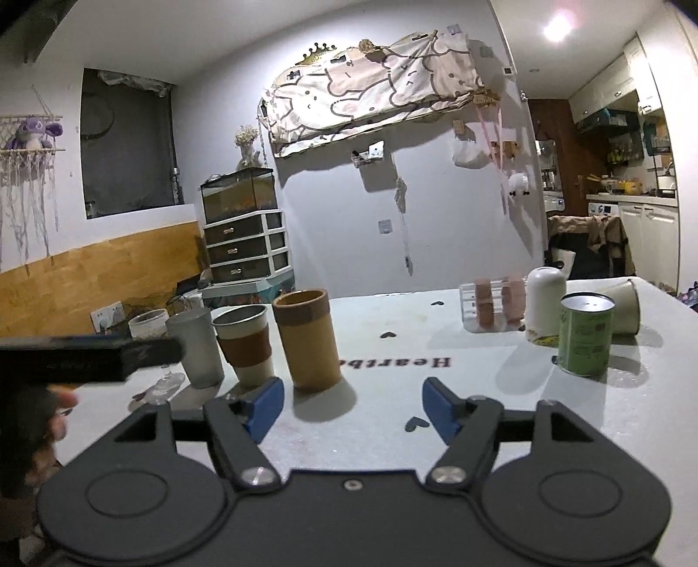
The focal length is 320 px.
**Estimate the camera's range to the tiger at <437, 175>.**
I can't answer that: there isn't a tiger in the photo.

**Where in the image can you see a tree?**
I can't tell, because I don't see any tree.

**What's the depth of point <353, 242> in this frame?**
approximately 53.5 in

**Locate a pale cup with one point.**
<625, 299>

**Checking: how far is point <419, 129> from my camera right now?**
approximately 44.2 in

